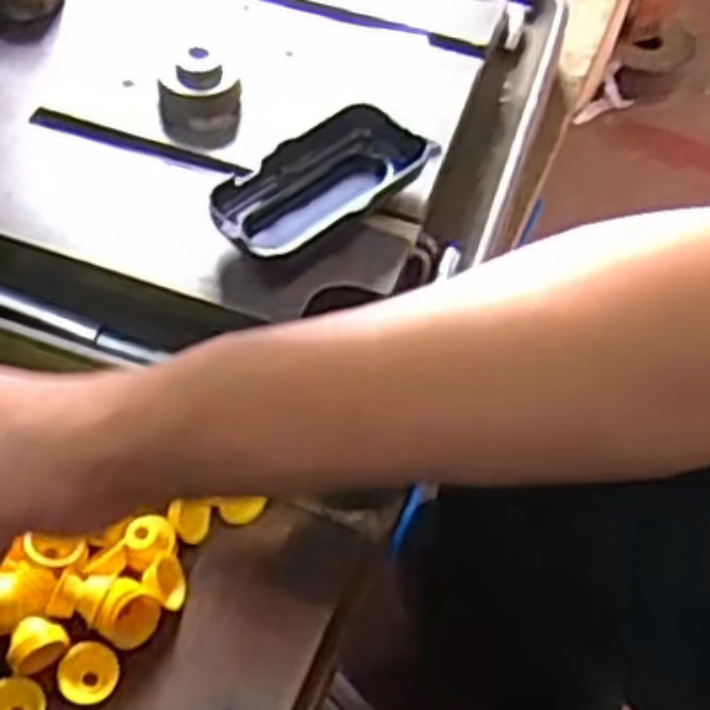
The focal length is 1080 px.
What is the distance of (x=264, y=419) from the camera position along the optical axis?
0.361m

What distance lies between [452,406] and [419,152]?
195 millimetres

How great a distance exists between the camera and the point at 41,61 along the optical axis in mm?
563

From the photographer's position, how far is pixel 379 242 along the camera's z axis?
0.518 metres

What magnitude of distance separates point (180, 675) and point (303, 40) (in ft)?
1.125

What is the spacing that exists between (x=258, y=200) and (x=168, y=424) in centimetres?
18.2

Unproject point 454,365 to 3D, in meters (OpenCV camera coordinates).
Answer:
(0.033, 0.003, 0.369)

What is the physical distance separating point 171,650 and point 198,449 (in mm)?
138

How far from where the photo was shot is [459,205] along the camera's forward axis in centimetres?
59.1

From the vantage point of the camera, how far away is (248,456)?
0.365 meters

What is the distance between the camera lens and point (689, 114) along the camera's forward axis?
4.186ft

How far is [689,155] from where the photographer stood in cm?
120.9

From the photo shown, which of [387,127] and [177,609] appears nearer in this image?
[177,609]

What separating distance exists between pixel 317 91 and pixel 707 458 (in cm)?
30.9

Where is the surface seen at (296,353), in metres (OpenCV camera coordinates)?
(-0.020, -0.001, 0.366)

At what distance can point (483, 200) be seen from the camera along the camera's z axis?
590 mm

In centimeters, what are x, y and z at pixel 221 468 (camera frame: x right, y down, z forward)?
(-4.6, 3.8, 36.7)

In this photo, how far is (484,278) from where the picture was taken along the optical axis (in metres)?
0.390

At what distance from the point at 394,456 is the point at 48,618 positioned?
6.93 inches

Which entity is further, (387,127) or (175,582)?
(387,127)
